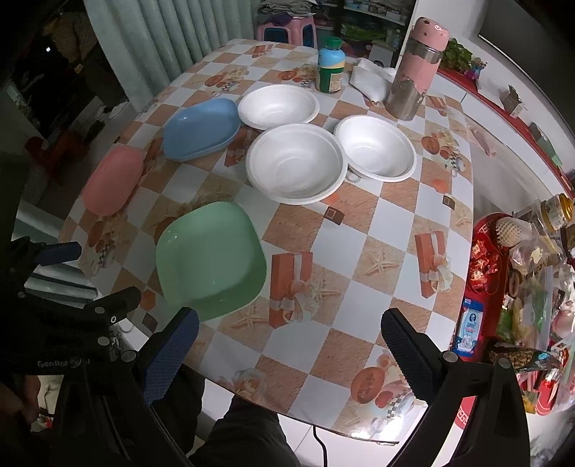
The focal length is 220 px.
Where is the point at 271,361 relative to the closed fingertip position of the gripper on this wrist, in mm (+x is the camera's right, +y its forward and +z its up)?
(-23, 114, -104)

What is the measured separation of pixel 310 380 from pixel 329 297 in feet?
0.356

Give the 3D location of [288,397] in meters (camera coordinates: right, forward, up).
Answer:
(-0.002, 0.228, -0.189)

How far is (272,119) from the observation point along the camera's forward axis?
35.1 centimetres

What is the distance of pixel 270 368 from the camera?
24.0 centimetres

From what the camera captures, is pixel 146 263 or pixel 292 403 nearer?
pixel 292 403

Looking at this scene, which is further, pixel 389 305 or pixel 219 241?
pixel 219 241

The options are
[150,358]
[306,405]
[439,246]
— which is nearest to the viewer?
[150,358]

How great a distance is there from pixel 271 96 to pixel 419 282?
0.389m

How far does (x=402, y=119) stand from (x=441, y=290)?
0.337m

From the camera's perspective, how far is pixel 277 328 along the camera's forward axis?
25.6 cm

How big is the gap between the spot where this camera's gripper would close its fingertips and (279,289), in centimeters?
14.2

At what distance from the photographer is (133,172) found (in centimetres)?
31.7

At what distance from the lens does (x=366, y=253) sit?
0.921 ft

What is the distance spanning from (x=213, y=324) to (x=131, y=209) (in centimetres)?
24.2

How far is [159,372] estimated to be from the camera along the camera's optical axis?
6.3 cm

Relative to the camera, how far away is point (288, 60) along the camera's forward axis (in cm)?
42.2

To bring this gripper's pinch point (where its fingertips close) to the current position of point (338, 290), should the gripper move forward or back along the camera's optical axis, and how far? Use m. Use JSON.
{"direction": "forward", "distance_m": 0.139}

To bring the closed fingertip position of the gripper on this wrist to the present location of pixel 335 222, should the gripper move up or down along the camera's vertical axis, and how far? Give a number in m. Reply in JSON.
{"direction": "up", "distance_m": 0.067}

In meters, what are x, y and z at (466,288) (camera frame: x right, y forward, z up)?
(0.459, 0.431, -0.112)

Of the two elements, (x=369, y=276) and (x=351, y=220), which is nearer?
(x=369, y=276)

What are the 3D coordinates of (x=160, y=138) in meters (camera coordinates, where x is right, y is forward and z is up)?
(-0.256, 0.348, 0.213)

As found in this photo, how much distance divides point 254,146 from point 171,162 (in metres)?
0.167

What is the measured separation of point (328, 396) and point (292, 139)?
1.160 ft

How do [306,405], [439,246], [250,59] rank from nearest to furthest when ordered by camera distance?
[306,405] < [439,246] < [250,59]

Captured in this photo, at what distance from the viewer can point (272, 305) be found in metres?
0.264

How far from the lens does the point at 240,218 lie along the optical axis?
278 millimetres
